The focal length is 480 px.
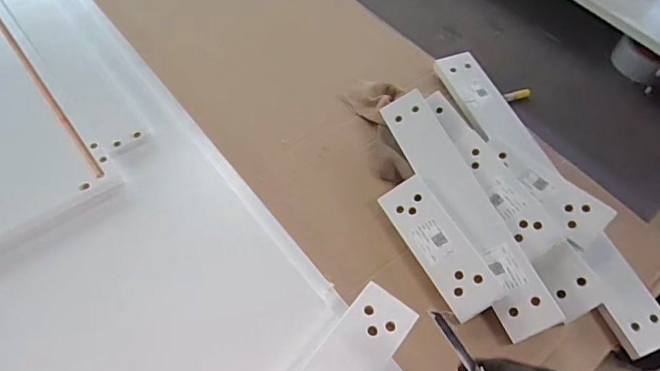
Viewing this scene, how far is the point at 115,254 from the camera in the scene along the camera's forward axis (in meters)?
0.609

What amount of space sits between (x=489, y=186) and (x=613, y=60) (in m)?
0.474

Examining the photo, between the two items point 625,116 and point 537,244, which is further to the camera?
point 625,116

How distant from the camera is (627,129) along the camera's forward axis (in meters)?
0.927

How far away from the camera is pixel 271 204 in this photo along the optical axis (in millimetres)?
699

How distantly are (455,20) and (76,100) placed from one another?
72.7 cm

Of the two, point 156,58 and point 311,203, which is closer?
point 311,203

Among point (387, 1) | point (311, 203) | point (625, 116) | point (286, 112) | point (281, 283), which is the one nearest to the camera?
point (281, 283)

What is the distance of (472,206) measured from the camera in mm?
657

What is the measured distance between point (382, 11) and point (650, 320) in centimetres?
72.9

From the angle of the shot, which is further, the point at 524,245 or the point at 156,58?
the point at 156,58

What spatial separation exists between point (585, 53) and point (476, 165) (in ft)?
1.514

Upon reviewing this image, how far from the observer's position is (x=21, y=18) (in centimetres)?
81.1

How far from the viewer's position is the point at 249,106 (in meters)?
0.823

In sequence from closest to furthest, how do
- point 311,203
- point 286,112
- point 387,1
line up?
1. point 311,203
2. point 286,112
3. point 387,1

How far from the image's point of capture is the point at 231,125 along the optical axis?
792 mm

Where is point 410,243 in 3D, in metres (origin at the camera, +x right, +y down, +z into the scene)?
(0.110, 0.079, 0.651)

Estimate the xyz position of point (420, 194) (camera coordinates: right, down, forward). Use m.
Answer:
(0.127, 0.013, 0.674)

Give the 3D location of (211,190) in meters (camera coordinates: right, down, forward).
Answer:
(-0.161, 0.007, 0.649)

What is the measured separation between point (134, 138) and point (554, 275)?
0.605 metres

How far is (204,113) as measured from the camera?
81.1 centimetres

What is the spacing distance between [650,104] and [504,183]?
43.8cm

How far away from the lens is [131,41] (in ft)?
2.849
